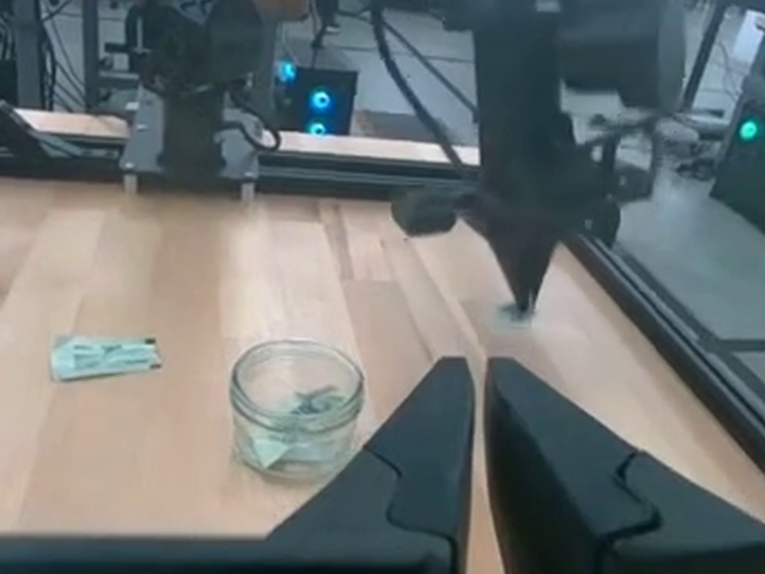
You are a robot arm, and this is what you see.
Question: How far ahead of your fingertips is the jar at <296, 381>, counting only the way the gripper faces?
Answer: 26cm

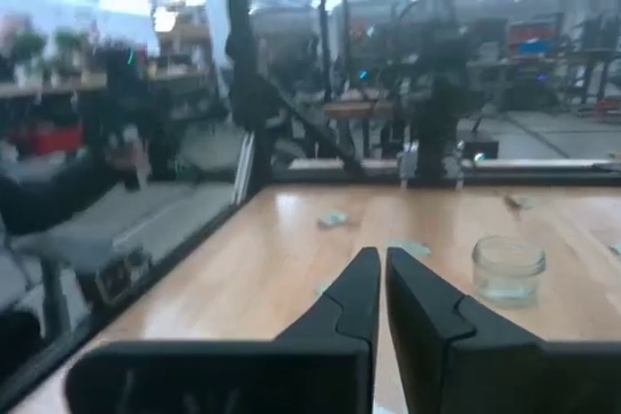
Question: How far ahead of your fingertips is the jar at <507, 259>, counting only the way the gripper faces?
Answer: 26cm

